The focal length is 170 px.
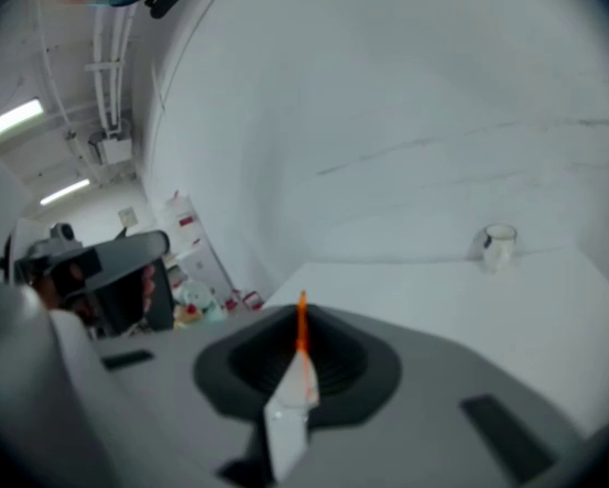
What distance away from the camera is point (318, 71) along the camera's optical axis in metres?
0.30

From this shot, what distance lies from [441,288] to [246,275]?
1.16 m

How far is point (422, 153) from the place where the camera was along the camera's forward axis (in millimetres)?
295

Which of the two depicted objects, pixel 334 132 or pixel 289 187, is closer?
pixel 334 132

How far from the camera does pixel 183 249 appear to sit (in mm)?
1305

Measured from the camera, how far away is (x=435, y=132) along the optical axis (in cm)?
25.5

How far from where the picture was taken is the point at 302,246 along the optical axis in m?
0.68

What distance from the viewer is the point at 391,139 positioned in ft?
1.04

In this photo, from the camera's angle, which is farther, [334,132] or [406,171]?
[334,132]

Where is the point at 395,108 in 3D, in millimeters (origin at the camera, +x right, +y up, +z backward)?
(212, 300, -273)

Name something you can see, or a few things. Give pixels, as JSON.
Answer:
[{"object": "stick", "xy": [302, 327]}]

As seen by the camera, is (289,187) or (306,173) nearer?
(306,173)

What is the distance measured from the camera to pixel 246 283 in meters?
1.28

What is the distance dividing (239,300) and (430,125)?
48.58 inches

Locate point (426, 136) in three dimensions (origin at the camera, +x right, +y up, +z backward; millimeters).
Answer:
(274, 229, -270)

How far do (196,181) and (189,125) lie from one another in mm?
396

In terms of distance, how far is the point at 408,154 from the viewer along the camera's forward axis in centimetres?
31.5

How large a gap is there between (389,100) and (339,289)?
19.46 inches
